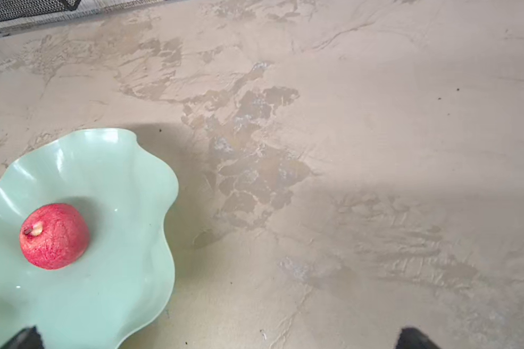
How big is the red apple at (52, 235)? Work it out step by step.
Actual span: about 5.2 cm
Opposite edges: (39, 208), (67, 264)
Apparent span = sqrt((67 - 39)^2 + (264 - 208)^2) = 63 px
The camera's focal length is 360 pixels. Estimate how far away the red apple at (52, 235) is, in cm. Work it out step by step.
Distance = focal length * actual span / apparent span = 360 * 5.2 / 63 = 29.7 cm
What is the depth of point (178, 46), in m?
0.471
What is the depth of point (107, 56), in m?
0.522
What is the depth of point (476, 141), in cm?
27.1
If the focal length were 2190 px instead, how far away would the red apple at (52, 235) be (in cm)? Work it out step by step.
Distance = focal length * actual span / apparent span = 2190 * 5.2 / 63 = 180.8 cm
